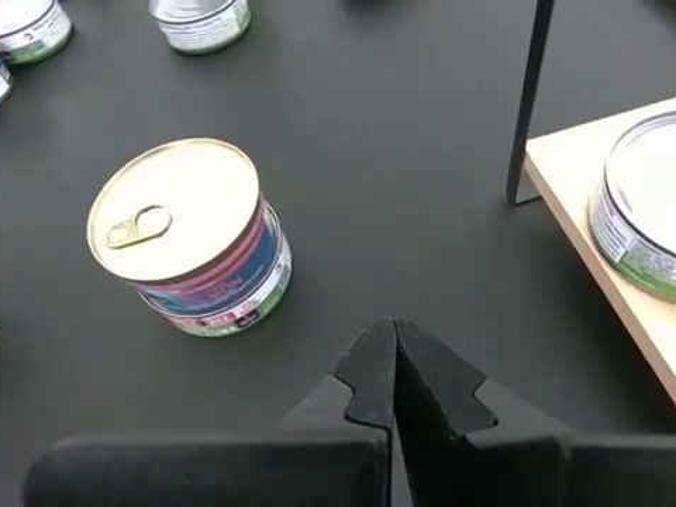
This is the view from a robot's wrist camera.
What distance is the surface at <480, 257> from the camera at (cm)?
26.6
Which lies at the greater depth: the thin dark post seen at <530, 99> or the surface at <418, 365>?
thin dark post seen at <530, 99>
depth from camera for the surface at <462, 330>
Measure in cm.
24.4
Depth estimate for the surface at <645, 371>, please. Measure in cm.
21.8
